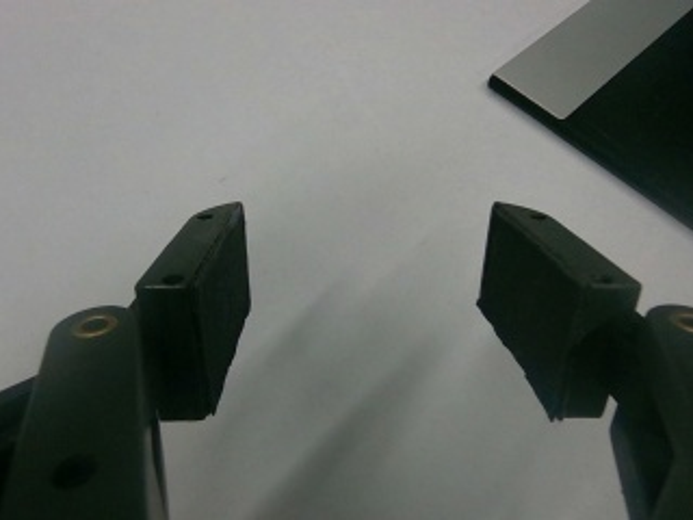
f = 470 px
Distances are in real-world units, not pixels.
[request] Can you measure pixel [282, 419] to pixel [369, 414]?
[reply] I get 2.1 centimetres.
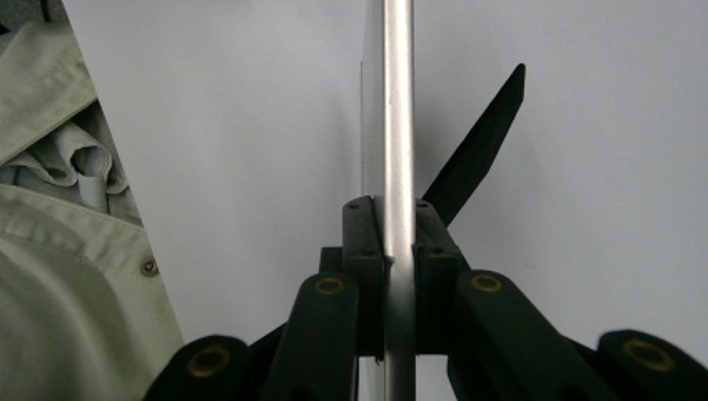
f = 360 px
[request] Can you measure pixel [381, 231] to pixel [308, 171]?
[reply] I get 18.9 centimetres.
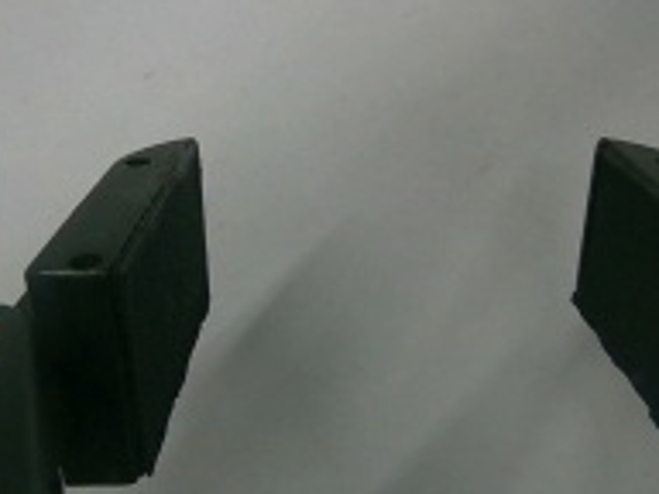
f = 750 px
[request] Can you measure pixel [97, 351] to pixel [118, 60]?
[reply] I get 8.6 centimetres.
